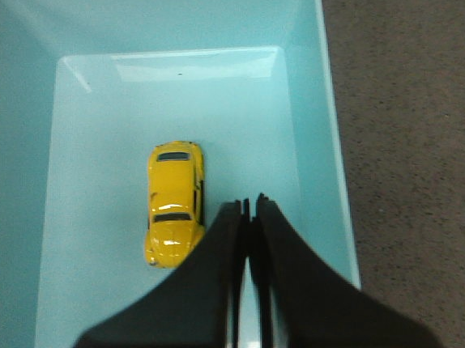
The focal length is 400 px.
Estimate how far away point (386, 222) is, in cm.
35.2
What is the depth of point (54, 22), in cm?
33.1
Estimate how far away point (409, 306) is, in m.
0.33
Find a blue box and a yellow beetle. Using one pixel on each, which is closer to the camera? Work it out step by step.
Blue box: pixel (111, 65), depth: about 38.2 cm
Yellow beetle: pixel (176, 162), depth: about 32.1 cm
Comparison: 32.1 < 38.2
Closer: yellow beetle
